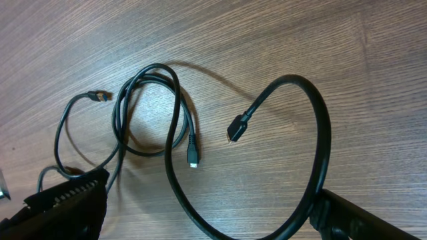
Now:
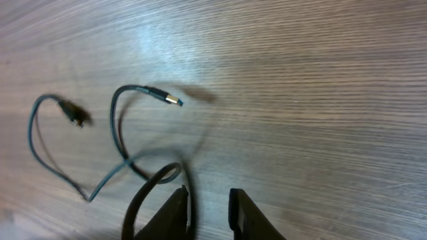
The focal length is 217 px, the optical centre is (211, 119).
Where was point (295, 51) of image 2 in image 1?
[209, 102]
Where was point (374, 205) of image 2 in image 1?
[288, 190]
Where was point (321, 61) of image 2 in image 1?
[226, 105]
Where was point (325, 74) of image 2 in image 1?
[230, 113]
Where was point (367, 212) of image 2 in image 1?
[286, 196]
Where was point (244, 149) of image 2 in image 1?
[199, 173]
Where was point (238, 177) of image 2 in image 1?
[201, 194]
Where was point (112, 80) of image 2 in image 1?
[98, 145]
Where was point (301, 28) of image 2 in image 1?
[208, 88]
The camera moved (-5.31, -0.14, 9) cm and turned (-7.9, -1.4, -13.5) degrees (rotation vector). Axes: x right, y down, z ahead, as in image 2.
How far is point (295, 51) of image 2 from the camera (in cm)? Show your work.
In image 1: (209, 102)
Lens distortion: small
Corrected for the turn = (209, 102) rotated by (7.9, 1.4, 13.5) degrees = (222, 72)
Parallax in x = 222 - 295 = -73 px
Pixels from centre = 222 - 211 = 11 px
Depth = (focal length · move right - pixels from centre · move ahead) / parallax = (217 · (-5.31) - 11 · 9) / (-73) = (-1152.27 - 99) / (-73) = -1251.27 / (-73) = 17.1 cm
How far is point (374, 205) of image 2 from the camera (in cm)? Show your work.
In image 1: (288, 190)
Lens distortion: small
Corrected for the turn = (288, 190) rotated by (7.9, 1.4, 13.5) degrees = (276, 175)
Parallax in x = 276 - 374 = -98 px
Pixels from centre = 276 - 211 = 65 px
Depth = (focal length · move right - pixels from centre · move ahead) / parallax = (217 · (-5.31) - 65 · 9) / (-98) = (-1152.27 - 585) / (-98) = -1737.27 / (-98) = 17.7 cm
